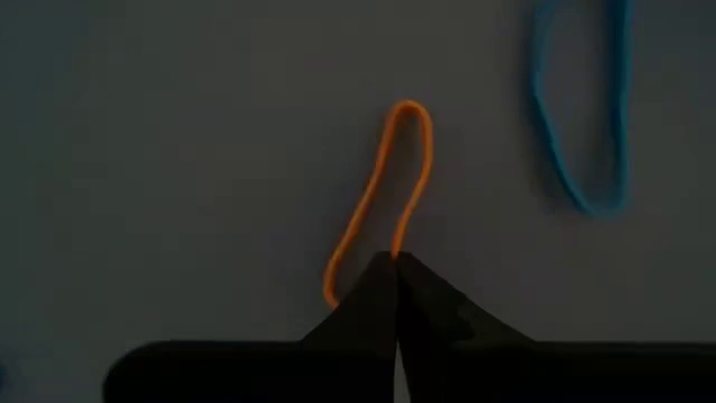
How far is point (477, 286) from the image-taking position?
117mm

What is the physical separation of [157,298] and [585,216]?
0.460 ft

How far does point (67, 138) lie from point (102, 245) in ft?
0.115

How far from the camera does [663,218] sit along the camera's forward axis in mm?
115

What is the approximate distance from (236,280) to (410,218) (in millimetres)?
59

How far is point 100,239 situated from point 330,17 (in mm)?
101

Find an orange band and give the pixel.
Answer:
(380, 191)

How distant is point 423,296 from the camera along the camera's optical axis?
7.5 cm

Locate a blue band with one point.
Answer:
[582,123]

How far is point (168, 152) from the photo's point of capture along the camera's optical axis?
0.370ft

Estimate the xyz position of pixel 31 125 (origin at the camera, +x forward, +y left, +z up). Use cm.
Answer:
(11.2, 10.2, 2.4)

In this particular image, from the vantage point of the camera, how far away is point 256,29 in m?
0.109

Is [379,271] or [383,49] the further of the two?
[383,49]

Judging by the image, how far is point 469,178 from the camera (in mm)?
114

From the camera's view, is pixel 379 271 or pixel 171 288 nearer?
pixel 379 271

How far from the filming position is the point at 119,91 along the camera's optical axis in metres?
0.111

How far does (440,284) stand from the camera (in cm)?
8.0

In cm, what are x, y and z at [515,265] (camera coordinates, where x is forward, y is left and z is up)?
(11.7, -5.0, -2.0)
